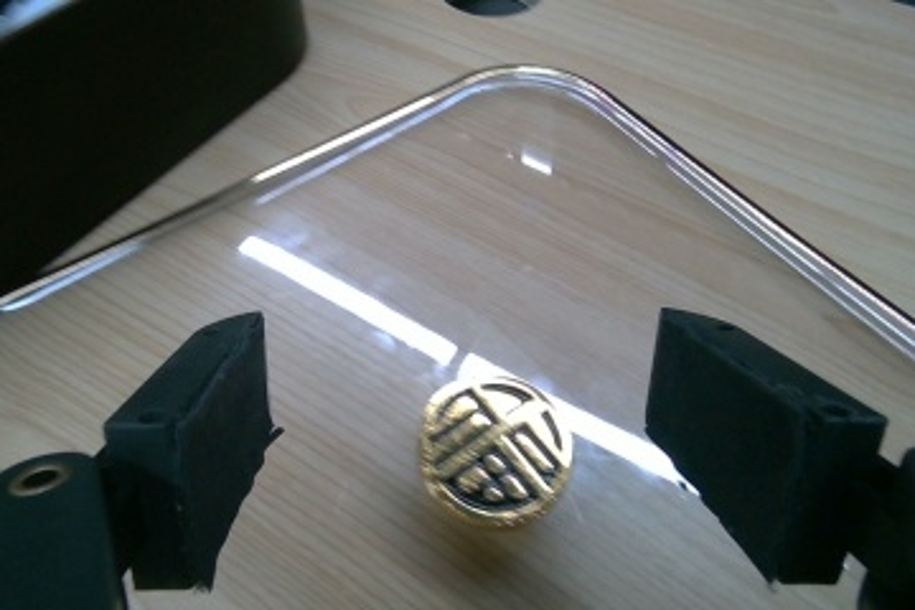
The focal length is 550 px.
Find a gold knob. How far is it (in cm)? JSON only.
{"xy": [496, 438], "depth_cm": 12.0}
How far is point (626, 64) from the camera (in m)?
0.229
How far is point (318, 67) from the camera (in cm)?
22.9
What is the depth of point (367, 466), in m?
0.144
